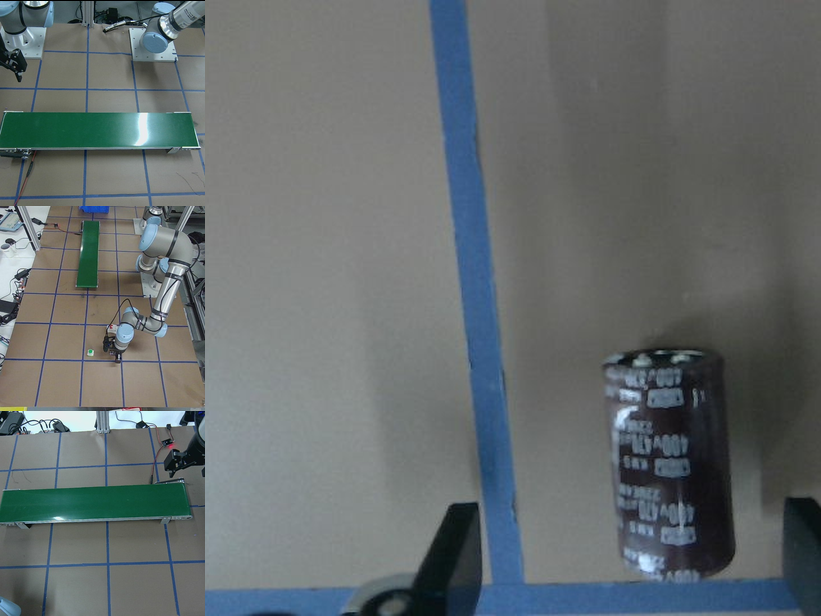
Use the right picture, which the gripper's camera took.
[INFO] the capacitor at column 669, row 461 side-to-side offset relative to the gripper (centimetres; use signs: + is left): -0.8
[INFO] measured depth of the capacitor at column 669, row 461 (centimetres): 13.7
[INFO] Wrist-cam up/down from the gripper's centerline toward the capacitor at column 669, row 461: up
